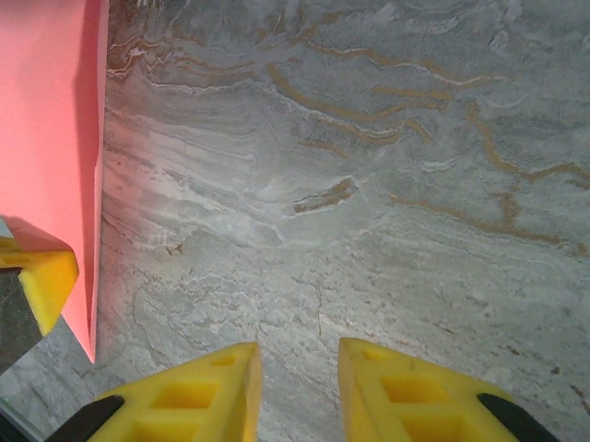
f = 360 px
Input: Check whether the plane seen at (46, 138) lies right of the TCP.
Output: nope
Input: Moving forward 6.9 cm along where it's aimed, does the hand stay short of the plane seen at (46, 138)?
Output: yep
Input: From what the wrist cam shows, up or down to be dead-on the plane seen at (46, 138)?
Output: Up, as the camera sees it.
